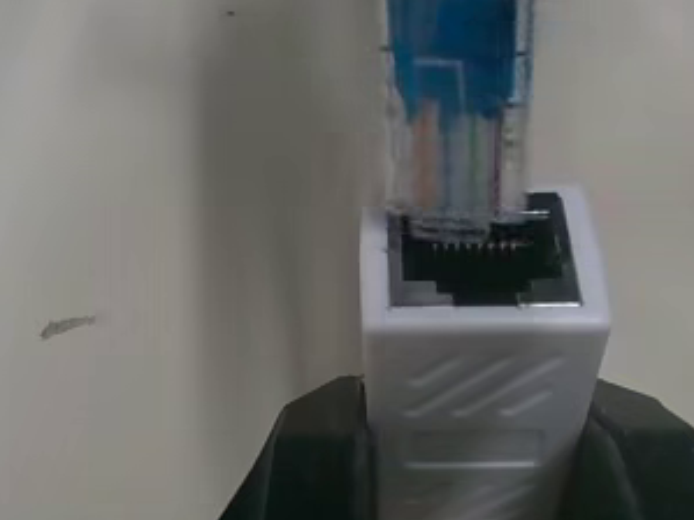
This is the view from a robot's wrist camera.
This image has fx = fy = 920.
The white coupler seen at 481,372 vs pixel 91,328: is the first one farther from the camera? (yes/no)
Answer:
No
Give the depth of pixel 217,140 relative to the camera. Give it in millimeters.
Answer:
Depth: 148 mm.
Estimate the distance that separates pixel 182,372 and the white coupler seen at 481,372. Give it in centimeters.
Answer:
Close to 4.8 cm.
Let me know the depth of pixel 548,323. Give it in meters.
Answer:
Around 0.074 m.
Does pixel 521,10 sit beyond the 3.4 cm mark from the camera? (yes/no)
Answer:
Yes
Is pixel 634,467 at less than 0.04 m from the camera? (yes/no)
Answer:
No
